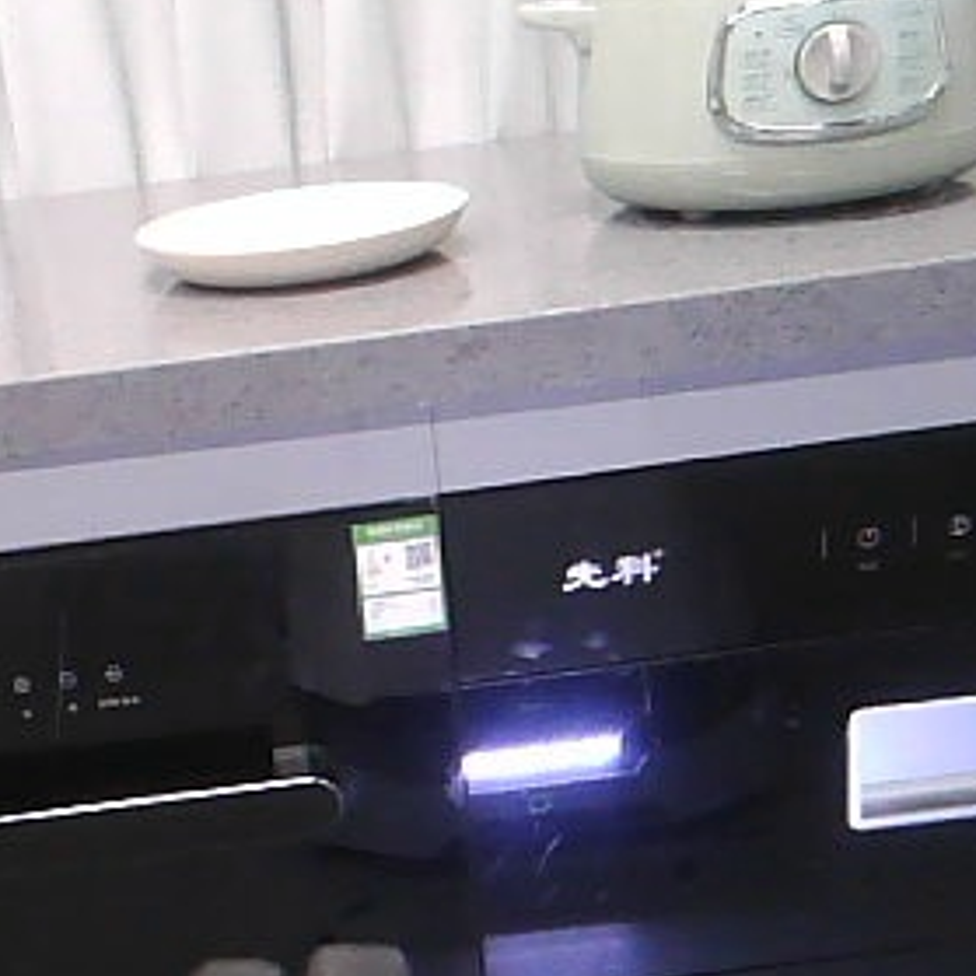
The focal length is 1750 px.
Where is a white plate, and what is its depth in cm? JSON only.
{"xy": [372, 239], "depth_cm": 94.2}
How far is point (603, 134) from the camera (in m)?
1.001
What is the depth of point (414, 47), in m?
1.416
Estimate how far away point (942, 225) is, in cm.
91.2
